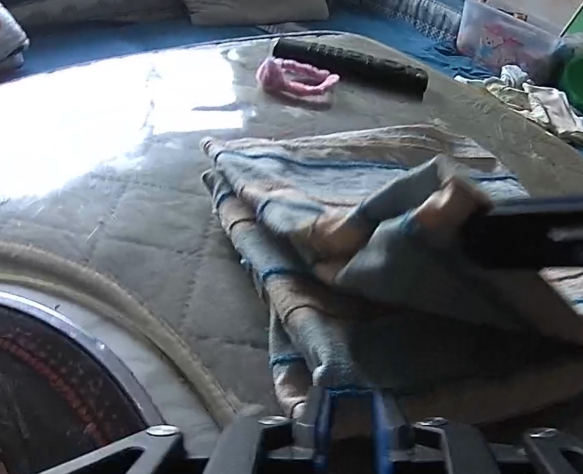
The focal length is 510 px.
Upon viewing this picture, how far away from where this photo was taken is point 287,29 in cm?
174.9

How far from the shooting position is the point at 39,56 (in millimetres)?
1260

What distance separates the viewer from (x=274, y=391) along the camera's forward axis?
18.3cm

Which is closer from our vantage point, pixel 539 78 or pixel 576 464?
pixel 576 464

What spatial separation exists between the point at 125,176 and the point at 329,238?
169 millimetres

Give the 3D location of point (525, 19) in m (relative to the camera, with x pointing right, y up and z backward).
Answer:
(0.909, 0.896, -1.753)

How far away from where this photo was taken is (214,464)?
0.083m

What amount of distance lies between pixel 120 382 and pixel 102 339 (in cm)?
2.4

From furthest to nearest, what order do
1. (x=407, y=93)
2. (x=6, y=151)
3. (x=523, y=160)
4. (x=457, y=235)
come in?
(x=407, y=93)
(x=523, y=160)
(x=6, y=151)
(x=457, y=235)

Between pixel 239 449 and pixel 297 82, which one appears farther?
pixel 297 82

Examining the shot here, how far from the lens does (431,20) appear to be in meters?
1.899

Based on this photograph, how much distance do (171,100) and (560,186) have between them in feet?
1.107

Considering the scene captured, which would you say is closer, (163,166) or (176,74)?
(163,166)

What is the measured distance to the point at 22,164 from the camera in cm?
29.8

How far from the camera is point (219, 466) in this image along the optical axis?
0.271 ft

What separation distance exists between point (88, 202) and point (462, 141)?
0.860 ft

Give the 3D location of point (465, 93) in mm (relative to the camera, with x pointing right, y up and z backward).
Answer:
(193, 165, -536)

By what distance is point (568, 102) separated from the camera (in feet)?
5.161

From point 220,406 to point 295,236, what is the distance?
0.073 meters

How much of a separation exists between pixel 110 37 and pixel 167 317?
1492mm

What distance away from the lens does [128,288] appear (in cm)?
23.1

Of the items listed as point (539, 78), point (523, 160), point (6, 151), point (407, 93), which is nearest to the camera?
point (6, 151)

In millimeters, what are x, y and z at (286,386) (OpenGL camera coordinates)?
(-2, -54, -179)
